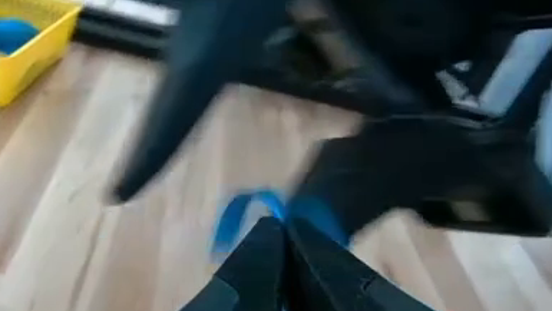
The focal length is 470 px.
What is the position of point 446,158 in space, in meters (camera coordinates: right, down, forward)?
(0.048, 0.001, 0.136)

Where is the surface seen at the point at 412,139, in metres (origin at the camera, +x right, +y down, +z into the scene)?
(0.039, -0.005, 0.138)

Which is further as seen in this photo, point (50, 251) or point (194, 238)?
point (194, 238)

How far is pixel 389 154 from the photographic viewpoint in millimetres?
138

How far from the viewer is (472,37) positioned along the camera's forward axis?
140mm

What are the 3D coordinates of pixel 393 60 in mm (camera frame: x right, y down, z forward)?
(35, -29, 144)

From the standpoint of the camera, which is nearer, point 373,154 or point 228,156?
point 373,154

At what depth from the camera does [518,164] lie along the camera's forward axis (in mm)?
145

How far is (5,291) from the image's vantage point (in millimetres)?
256

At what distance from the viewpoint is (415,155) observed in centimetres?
13.4

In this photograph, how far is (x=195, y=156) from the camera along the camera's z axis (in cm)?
42.3

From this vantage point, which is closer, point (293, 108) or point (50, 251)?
point (50, 251)

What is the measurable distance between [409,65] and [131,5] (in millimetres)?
586

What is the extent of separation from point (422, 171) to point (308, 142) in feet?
1.224

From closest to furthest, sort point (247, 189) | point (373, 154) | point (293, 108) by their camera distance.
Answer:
point (373, 154) → point (247, 189) → point (293, 108)

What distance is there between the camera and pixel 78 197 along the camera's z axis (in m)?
0.334

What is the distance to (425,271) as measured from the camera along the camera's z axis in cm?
39.6

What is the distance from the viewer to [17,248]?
0.281 metres

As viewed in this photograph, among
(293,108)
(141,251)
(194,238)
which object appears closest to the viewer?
(141,251)

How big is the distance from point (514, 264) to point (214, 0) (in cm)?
43.6

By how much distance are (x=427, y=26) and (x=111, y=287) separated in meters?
0.239

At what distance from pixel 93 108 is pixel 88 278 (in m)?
0.201

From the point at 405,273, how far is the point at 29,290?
28.0cm
